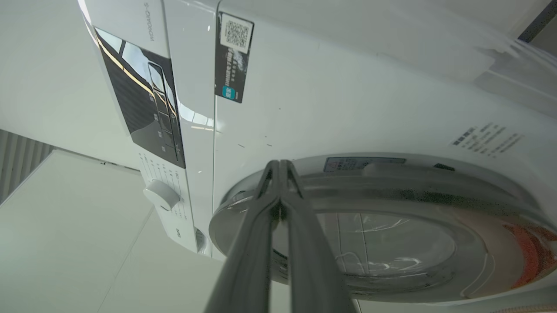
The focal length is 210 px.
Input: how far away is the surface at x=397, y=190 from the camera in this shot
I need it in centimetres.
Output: 19.3 cm.
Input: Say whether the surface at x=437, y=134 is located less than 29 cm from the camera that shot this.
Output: Yes.
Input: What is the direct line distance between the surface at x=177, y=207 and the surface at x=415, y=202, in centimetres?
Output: 35.7 cm.
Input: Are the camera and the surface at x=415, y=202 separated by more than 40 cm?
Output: No.
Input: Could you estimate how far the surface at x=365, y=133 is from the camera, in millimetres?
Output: 196 mm.
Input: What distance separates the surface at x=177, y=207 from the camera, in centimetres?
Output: 37.8 cm.
